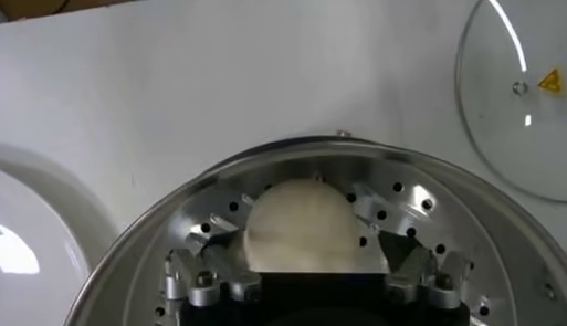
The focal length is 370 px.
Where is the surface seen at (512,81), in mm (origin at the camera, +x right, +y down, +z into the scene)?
(258, -92, 401)

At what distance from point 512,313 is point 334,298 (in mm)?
177

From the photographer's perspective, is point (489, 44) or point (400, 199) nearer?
point (400, 199)

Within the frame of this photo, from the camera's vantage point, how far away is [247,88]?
1.298 ft

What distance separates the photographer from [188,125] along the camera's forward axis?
396 millimetres

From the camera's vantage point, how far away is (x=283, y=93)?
1.303 ft

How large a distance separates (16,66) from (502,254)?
0.478m

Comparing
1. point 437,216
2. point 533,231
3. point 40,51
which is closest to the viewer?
point 533,231

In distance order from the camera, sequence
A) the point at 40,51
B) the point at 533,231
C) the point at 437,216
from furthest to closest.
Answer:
the point at 40,51
the point at 437,216
the point at 533,231

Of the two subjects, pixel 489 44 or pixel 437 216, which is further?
pixel 489 44

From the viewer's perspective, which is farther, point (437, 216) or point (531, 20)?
point (531, 20)

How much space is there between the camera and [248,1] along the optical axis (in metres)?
0.391

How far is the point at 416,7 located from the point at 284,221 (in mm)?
302

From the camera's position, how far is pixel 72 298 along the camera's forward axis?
15.29 inches

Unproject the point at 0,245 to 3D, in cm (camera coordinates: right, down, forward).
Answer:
(-29.5, 8.6, 39.0)

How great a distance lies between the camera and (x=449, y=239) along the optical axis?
9.76 inches

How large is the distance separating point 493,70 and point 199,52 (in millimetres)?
326

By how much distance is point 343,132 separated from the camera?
0.399 m

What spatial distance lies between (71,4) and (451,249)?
122.0cm

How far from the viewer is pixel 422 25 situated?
1.309ft

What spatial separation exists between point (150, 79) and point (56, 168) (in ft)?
0.451

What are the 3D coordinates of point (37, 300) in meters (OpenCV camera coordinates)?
(-0.260, 0.144, 0.395)

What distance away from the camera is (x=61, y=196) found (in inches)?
15.58
